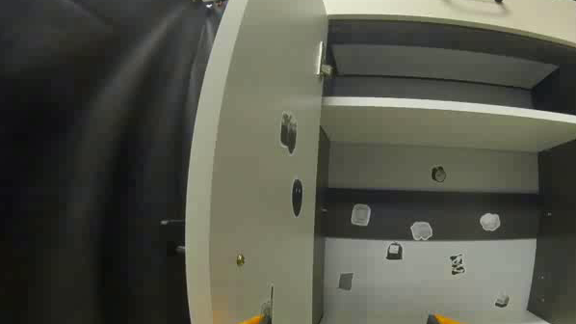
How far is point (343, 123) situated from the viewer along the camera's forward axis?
0.482 metres

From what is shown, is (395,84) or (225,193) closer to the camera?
(225,193)

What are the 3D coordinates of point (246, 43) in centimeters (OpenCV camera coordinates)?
(-2.8, -8.0, 17.3)

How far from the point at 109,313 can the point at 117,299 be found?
1.92 inches

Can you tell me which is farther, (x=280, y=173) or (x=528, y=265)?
(x=528, y=265)

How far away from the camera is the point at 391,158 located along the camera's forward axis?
22.77 inches

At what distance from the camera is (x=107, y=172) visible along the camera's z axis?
0.665 m

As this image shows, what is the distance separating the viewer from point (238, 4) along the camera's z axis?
0.553 feet

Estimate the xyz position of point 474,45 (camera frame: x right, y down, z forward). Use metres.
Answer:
(0.298, -0.231, 0.414)

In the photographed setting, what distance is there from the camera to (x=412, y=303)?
0.530 metres

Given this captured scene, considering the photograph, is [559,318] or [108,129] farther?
[108,129]

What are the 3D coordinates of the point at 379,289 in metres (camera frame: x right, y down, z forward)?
(0.174, 0.292, 0.549)

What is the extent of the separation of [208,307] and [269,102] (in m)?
0.155

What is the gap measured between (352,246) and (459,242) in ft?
0.731

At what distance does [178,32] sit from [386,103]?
32.68 inches

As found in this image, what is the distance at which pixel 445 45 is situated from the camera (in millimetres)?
434

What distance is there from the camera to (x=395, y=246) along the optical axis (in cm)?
55.4

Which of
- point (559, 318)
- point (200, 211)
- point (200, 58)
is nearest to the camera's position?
point (200, 211)

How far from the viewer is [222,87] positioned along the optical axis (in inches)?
6.07

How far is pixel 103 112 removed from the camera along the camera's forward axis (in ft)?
2.186

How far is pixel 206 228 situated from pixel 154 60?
876 mm

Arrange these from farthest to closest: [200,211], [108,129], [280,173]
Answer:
[108,129], [280,173], [200,211]

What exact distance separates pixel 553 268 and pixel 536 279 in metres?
0.070
